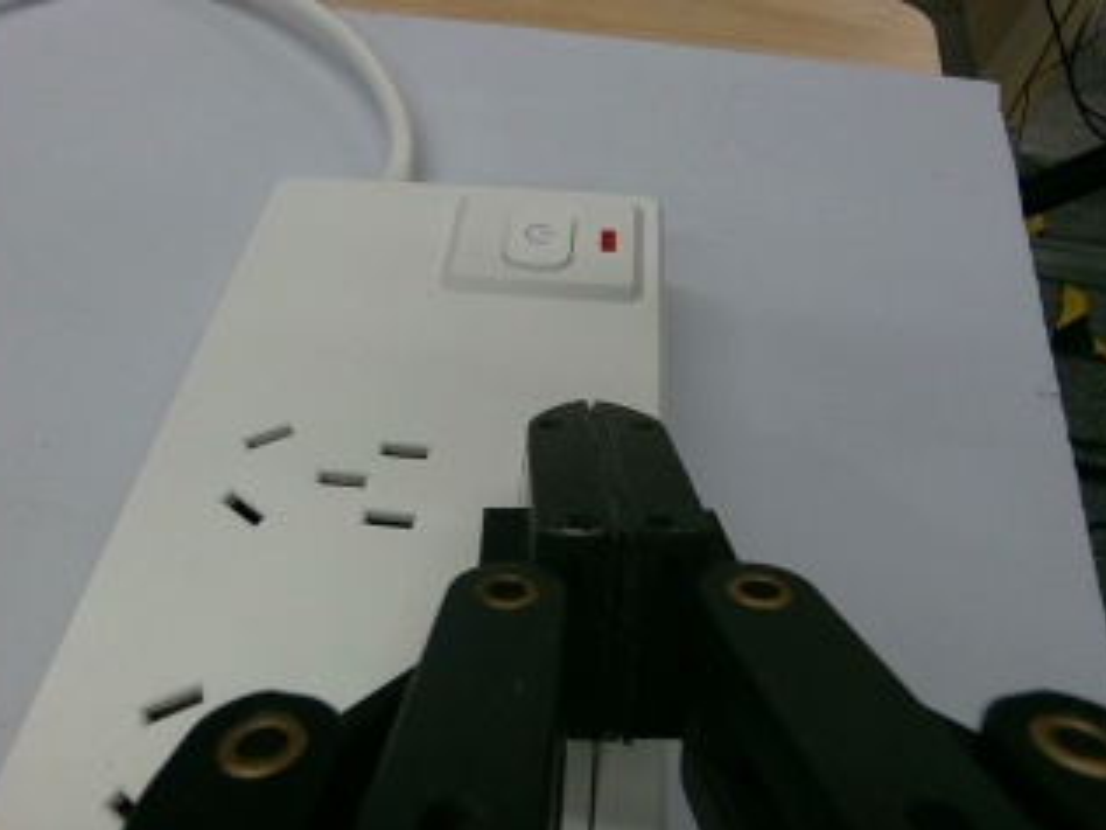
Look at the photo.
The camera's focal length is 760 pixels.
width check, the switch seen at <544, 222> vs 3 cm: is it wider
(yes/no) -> no
